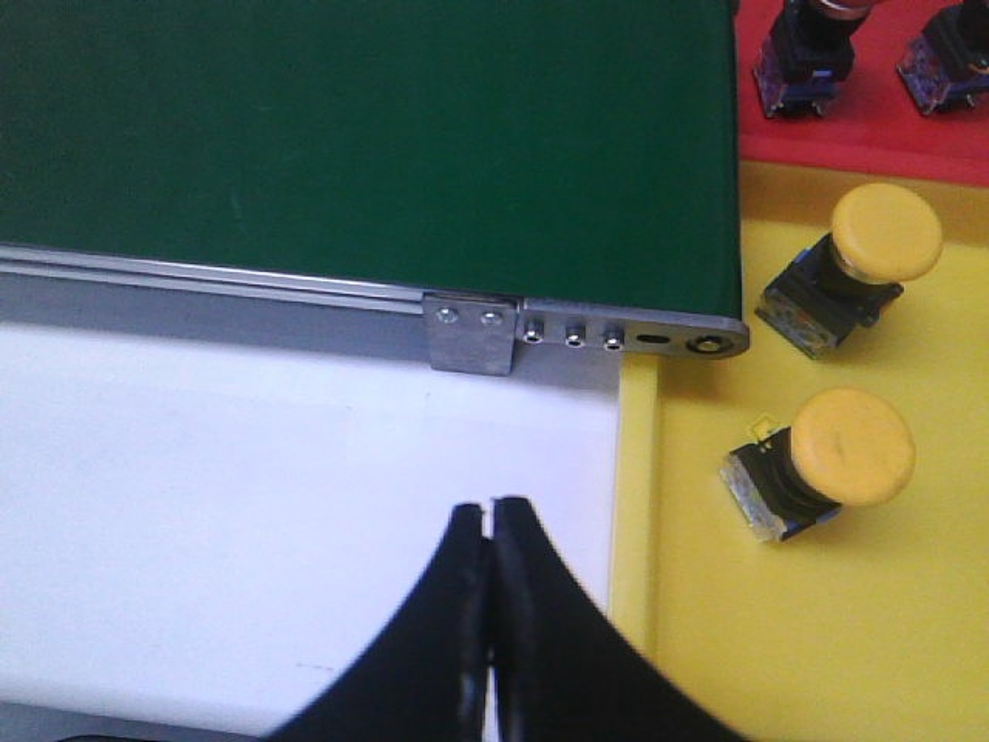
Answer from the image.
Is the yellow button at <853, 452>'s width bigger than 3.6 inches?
nope

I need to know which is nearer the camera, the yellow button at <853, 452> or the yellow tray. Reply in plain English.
I'd say the yellow button.

